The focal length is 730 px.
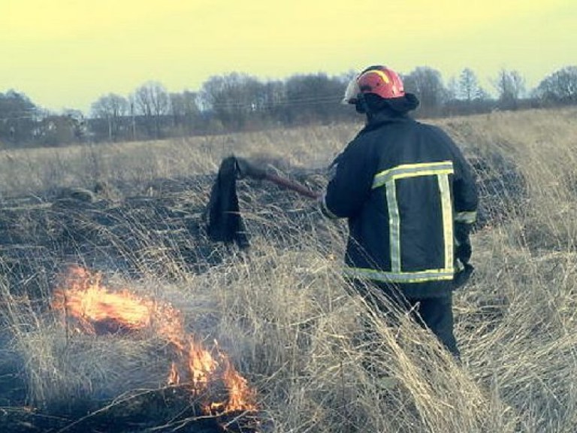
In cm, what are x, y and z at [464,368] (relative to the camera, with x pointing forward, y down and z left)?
(391, 81, -94)

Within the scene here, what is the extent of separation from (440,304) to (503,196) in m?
6.96

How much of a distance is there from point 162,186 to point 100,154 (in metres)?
6.65

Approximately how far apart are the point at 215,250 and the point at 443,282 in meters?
4.27

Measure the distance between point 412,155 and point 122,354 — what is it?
8.32 ft

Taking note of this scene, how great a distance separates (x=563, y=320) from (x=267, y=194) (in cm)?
978

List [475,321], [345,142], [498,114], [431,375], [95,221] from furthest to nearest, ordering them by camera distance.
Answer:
[498,114] > [345,142] > [95,221] > [475,321] > [431,375]

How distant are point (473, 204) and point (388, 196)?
1.99 ft

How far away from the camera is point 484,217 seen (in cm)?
901

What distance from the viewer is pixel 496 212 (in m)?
9.33

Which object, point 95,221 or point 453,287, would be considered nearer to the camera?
point 453,287

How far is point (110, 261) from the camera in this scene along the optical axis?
808 cm

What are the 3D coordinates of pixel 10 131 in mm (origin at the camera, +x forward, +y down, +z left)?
(36656, -4265, 13922)

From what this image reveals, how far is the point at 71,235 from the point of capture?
1033cm

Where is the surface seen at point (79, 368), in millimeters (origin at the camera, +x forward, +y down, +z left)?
(4859, 1009, 1387)

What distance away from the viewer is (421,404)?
3.38m

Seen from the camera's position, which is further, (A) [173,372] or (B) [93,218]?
(B) [93,218]

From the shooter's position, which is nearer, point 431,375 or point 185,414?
point 431,375

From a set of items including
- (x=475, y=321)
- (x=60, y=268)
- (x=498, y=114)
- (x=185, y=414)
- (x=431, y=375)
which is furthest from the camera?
(x=498, y=114)

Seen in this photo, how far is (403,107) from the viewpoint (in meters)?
3.95

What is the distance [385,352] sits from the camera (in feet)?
12.5

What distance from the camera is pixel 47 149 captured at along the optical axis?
99.6ft

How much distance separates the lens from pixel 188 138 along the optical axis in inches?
1155
